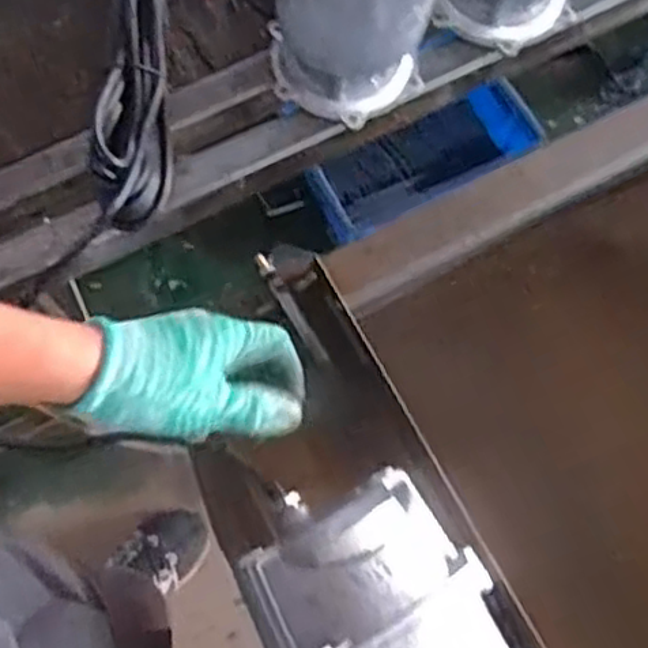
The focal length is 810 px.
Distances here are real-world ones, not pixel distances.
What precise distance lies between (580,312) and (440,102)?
0.258 m

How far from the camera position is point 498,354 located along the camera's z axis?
2.875 feet

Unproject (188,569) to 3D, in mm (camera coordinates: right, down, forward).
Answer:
(-218, 376, 1321)

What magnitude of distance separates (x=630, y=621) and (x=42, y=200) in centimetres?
66.6

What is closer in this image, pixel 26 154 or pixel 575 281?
pixel 26 154

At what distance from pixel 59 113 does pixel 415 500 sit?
0.438 metres

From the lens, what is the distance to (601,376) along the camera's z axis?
85.5cm

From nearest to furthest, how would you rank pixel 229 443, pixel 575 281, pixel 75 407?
1. pixel 75 407
2. pixel 229 443
3. pixel 575 281

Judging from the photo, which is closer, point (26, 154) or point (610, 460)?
point (26, 154)

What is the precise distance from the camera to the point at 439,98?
29.62 inches

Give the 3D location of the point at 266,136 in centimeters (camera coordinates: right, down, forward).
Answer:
(-5.2, -16.7, 69.8)

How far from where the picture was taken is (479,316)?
2.852ft

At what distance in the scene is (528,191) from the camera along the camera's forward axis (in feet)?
2.269

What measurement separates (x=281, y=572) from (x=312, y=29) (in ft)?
1.207

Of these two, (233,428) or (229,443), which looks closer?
(233,428)

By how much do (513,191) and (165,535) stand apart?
895 mm

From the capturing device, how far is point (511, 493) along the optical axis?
0.881 m

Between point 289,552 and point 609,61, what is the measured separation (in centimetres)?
154.6

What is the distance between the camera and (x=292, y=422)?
1.653 feet

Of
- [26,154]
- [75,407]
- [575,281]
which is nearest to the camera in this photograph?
[75,407]

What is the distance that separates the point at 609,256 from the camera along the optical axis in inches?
32.47

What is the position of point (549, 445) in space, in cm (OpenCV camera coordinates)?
(22.2, 11.6, 87.3)

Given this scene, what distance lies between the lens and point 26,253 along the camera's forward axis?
645 millimetres
